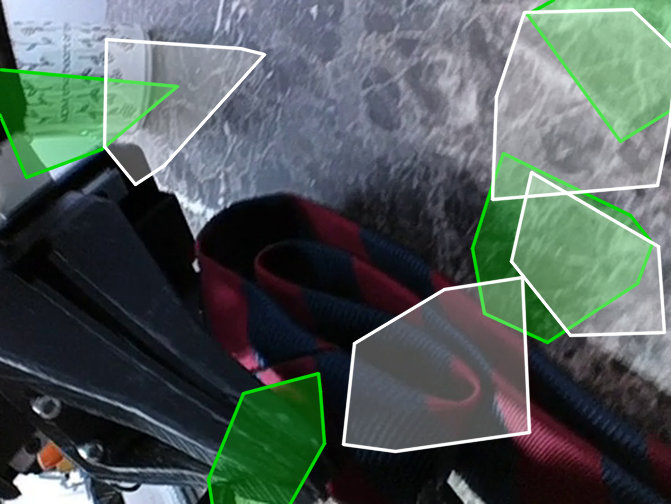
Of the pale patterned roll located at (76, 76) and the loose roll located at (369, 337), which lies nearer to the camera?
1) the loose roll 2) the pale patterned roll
1) the loose roll

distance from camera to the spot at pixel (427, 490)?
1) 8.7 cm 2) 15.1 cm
1) 8.7 cm

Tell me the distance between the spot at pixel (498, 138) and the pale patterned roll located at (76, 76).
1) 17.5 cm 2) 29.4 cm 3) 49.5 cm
2) 29.4 cm

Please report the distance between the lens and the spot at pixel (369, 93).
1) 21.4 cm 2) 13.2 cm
2) 13.2 cm

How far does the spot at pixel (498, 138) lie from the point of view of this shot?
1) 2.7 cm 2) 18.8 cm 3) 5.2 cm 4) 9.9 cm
4) 9.9 cm

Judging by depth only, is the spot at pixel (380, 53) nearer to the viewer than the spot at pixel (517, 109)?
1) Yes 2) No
2) No

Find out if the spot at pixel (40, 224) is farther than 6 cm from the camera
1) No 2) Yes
2) Yes

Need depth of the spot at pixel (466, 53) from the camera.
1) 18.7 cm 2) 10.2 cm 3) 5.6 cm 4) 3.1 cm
2) 10.2 cm

